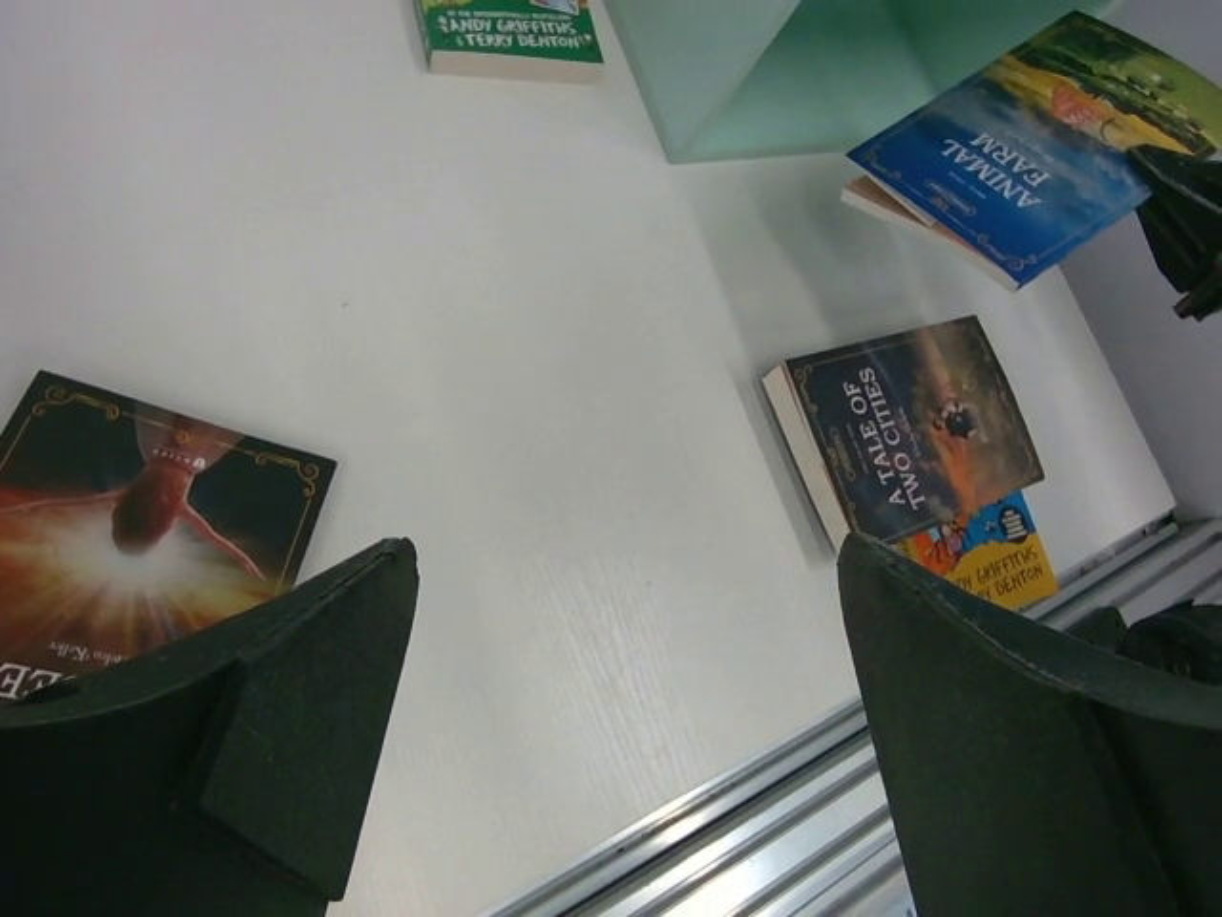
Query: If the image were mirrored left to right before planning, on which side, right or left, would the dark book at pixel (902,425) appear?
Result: Left.
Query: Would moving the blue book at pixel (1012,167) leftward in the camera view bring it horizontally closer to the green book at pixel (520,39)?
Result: Yes.
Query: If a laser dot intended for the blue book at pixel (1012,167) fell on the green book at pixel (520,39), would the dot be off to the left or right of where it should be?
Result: Left.
